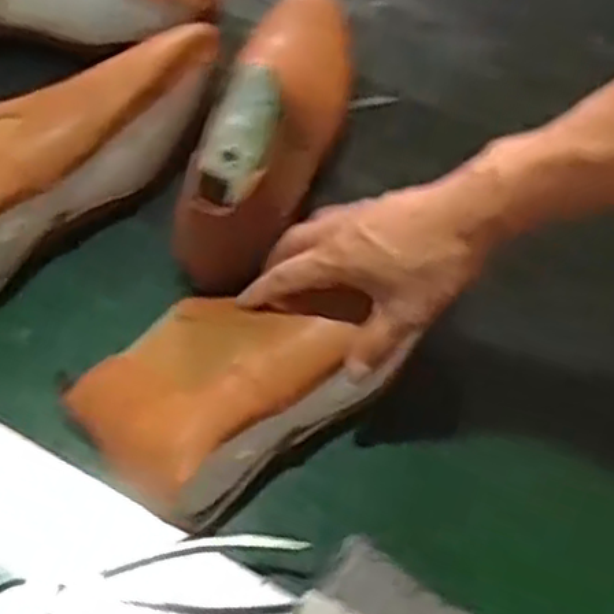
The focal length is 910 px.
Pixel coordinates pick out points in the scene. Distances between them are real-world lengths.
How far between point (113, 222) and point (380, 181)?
22.9cm

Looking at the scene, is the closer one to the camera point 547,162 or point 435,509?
point 547,162

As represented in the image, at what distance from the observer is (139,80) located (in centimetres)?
68.6

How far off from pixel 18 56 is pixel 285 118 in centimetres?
25.8

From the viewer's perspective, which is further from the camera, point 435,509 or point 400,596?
point 435,509

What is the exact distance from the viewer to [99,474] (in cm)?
60.9

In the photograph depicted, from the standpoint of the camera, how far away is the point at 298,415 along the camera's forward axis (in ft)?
1.910

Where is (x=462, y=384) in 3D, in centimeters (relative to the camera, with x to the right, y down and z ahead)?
(11.5, 5.8, 67.6)

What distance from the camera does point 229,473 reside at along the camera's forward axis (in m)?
0.576

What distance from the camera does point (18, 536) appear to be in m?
0.568

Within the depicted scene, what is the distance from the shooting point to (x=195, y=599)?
54.1 centimetres

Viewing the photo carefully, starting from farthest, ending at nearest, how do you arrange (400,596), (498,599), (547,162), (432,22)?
(432,22), (498,599), (400,596), (547,162)

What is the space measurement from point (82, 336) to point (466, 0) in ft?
1.596

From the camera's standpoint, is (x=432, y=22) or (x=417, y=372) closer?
(x=417, y=372)

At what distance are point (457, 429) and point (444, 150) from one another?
0.868ft

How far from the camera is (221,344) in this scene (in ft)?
1.949

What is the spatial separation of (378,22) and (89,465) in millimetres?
480

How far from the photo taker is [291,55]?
740mm

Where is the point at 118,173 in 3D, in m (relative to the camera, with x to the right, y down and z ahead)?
(-0.142, -0.101, 0.686)

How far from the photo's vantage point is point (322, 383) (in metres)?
0.579

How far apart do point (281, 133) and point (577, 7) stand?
369 mm

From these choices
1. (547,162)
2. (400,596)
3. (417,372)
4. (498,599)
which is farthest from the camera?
(417,372)

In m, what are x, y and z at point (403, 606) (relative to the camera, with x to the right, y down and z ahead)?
(0.057, 0.177, 0.532)
